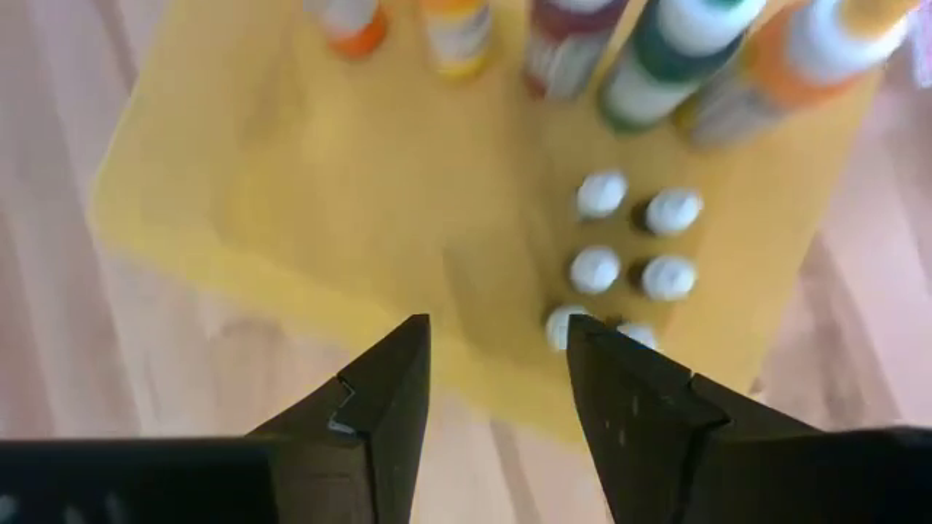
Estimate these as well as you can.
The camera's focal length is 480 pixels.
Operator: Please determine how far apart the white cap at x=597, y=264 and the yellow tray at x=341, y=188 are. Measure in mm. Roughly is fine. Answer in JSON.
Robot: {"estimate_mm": 132}
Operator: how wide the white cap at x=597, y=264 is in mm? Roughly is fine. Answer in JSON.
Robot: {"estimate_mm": 21}
